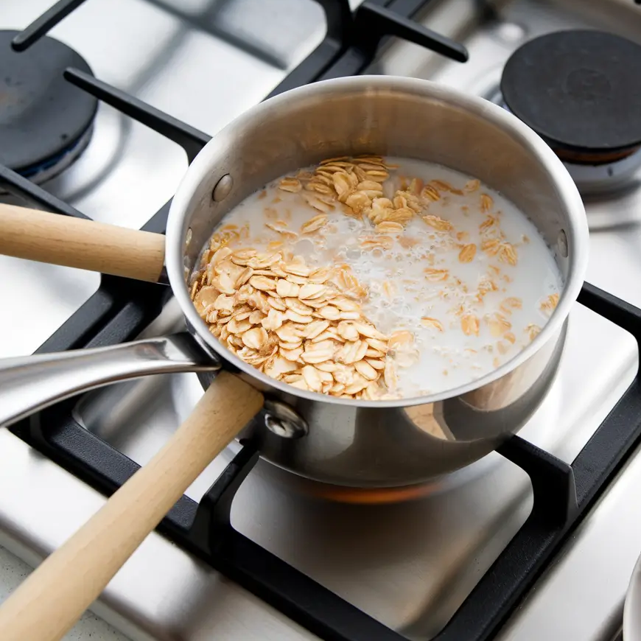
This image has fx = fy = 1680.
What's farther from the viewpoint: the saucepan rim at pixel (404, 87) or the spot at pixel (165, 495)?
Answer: The saucepan rim at pixel (404, 87) is further away.
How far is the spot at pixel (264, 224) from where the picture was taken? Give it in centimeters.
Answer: About 67.5 cm.
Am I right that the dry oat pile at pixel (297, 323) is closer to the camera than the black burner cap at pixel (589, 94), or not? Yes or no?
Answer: yes
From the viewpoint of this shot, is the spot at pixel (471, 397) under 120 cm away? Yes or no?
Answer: yes
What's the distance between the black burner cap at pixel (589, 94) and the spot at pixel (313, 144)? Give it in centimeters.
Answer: I get 13.2 cm.
